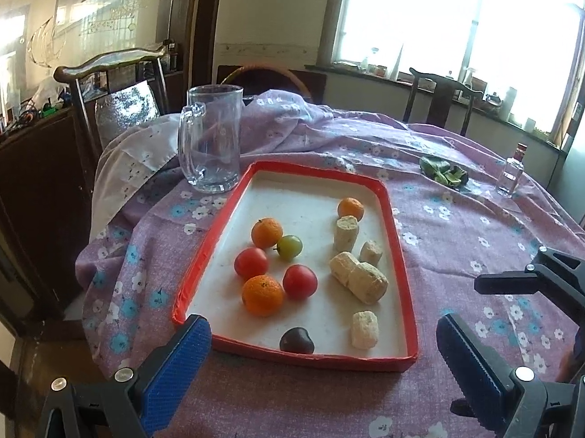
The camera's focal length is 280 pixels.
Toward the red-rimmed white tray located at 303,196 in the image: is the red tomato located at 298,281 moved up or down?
up

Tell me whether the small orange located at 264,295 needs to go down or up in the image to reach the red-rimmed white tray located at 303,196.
up

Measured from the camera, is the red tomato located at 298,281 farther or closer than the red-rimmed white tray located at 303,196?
closer

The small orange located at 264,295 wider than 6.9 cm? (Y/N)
N

